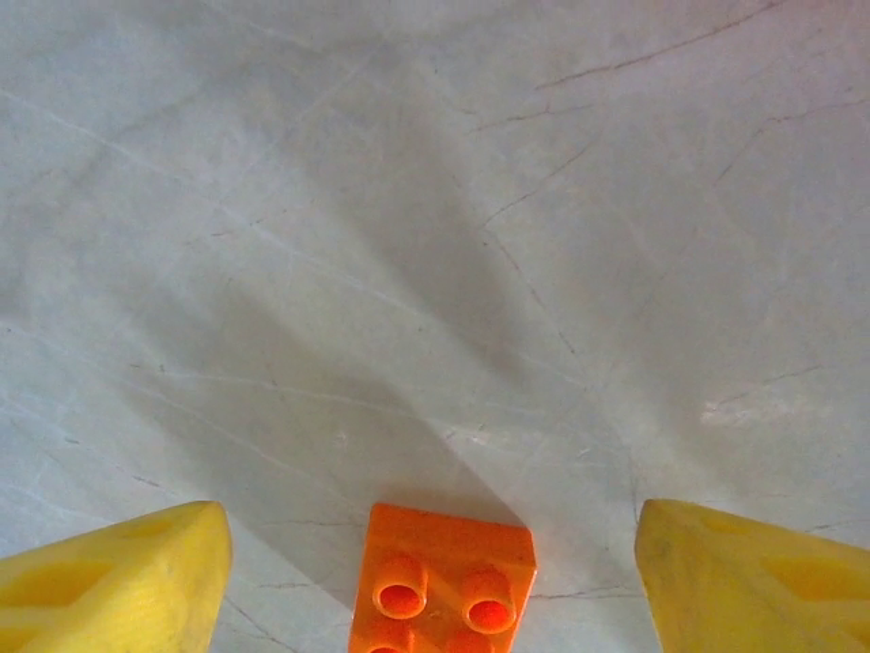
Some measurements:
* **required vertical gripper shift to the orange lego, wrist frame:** 1.0 cm down.
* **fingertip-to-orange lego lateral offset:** 0.2 cm right.
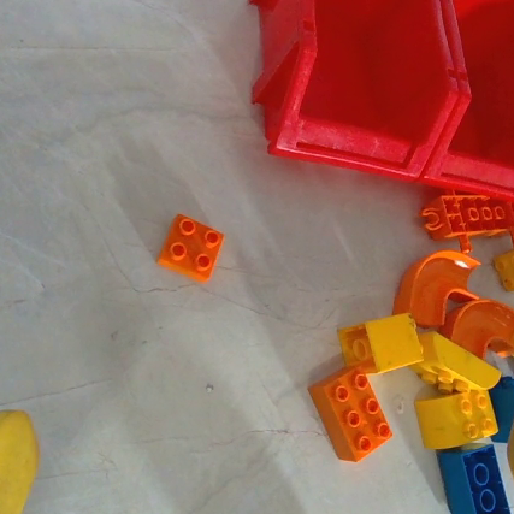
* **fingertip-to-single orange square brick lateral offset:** 4.5 cm left.
